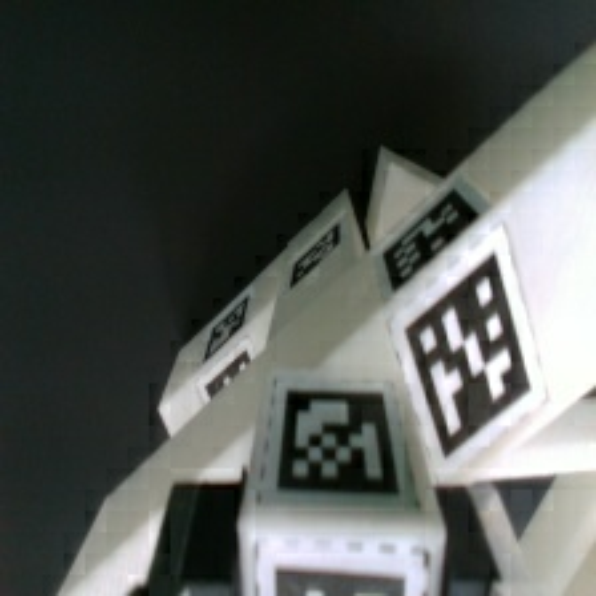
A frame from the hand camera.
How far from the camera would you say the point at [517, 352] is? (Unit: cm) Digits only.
8.9

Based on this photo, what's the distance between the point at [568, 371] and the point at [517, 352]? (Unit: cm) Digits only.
1.1

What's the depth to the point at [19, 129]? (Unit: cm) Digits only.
19.2

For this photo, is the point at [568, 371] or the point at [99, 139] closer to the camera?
point at [568, 371]

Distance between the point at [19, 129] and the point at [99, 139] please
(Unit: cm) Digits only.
3.8

